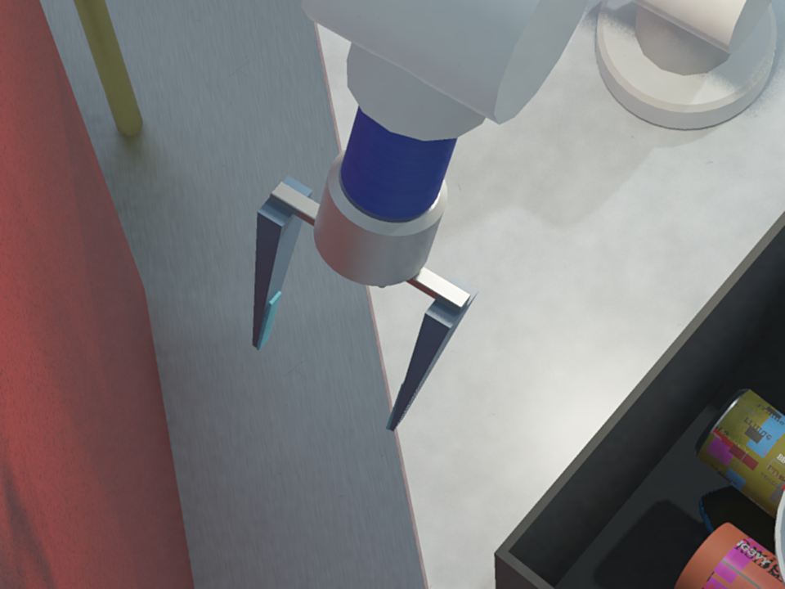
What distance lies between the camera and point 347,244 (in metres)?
1.332

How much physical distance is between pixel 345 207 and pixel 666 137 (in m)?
0.590

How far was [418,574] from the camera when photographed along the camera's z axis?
2658mm

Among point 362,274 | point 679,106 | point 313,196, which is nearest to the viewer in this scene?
point 362,274

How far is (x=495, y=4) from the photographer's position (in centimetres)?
116.6

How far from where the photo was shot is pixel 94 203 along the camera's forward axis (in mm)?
2330

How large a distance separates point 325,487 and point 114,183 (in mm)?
392

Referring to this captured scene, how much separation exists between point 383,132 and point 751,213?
2.054ft

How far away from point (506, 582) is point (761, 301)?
0.263 m

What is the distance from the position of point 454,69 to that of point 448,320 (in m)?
0.207

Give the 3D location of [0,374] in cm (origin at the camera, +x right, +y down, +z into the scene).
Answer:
(-20.7, 4.2, 145.9)

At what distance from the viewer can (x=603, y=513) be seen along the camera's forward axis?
173.4 centimetres

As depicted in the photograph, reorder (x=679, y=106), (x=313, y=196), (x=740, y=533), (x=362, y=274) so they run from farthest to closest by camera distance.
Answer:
(x=313, y=196) → (x=679, y=106) → (x=740, y=533) → (x=362, y=274)

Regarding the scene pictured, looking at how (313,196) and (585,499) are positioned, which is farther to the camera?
(313,196)

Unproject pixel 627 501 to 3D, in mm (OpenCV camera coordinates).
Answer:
(151, 133, 1778)

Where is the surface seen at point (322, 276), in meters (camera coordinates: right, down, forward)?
(-0.070, -0.018, 2.769)

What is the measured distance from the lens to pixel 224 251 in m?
2.783

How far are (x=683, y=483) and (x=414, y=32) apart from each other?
66.6 cm

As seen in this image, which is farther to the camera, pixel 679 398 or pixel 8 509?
pixel 679 398

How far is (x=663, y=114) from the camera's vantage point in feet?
6.072

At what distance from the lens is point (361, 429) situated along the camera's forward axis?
2.712 m

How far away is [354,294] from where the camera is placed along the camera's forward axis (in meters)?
2.761

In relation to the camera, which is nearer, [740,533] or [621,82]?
[740,533]
